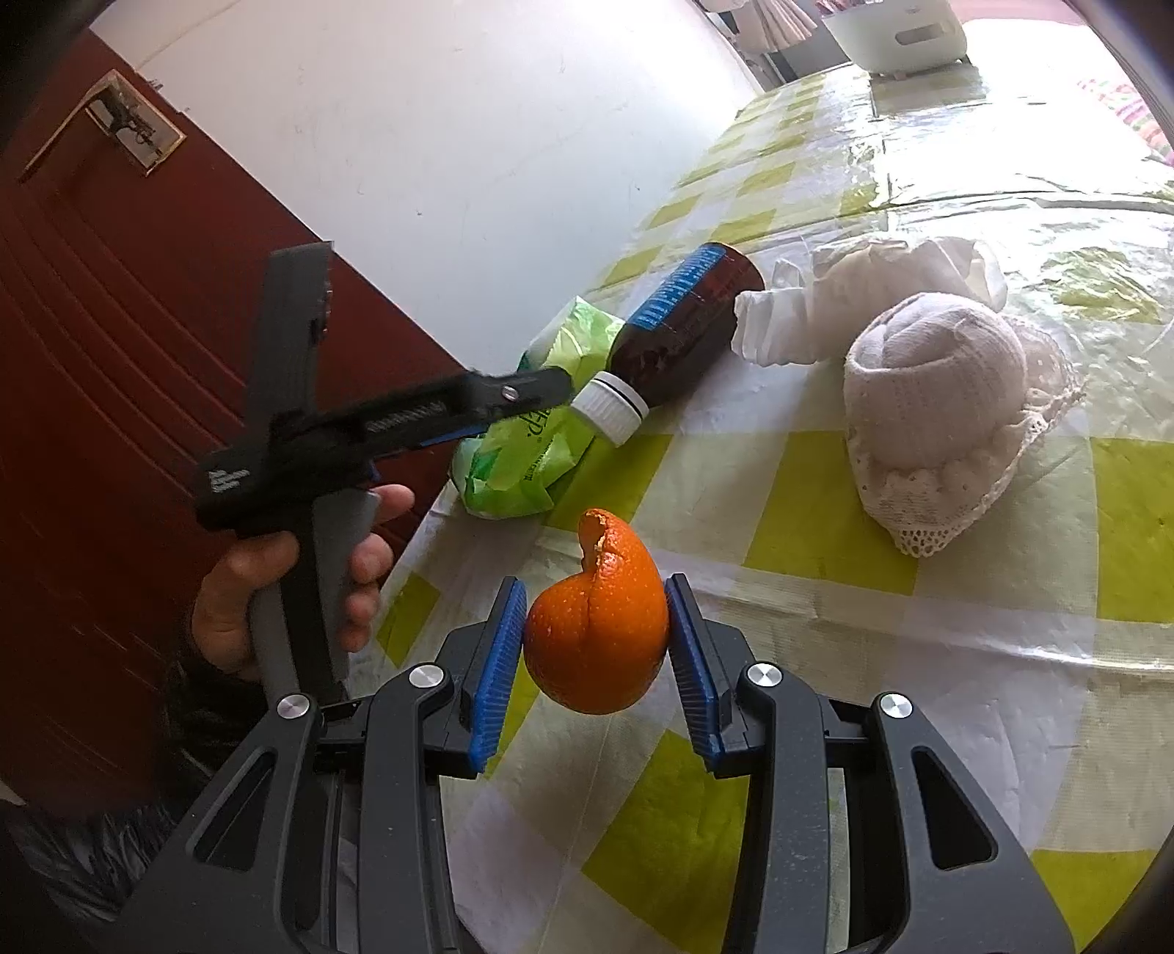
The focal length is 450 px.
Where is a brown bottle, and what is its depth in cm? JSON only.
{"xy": [679, 332], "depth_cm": 18.6}
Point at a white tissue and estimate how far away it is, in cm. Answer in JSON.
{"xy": [805, 319], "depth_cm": 14.0}
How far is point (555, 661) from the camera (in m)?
0.101
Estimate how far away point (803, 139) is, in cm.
33.3
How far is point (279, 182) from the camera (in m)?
0.363
